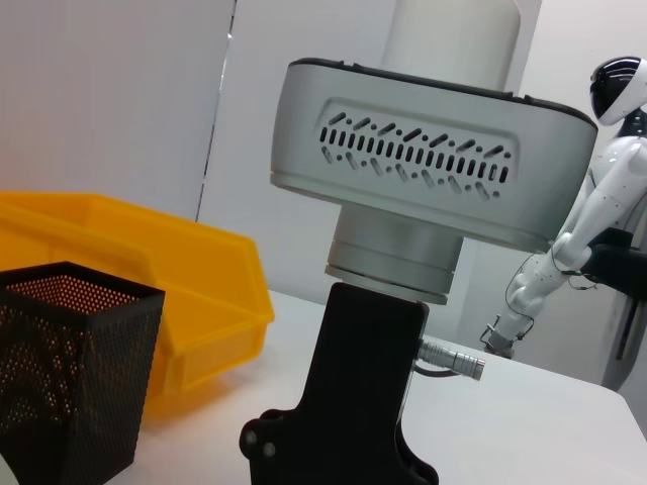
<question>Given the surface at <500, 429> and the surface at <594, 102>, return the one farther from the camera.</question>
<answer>surface at <594, 102></answer>
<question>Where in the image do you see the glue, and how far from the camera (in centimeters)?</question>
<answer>not in frame</answer>
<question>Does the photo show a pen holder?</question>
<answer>yes</answer>
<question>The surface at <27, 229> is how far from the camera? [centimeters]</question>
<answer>45.2</answer>
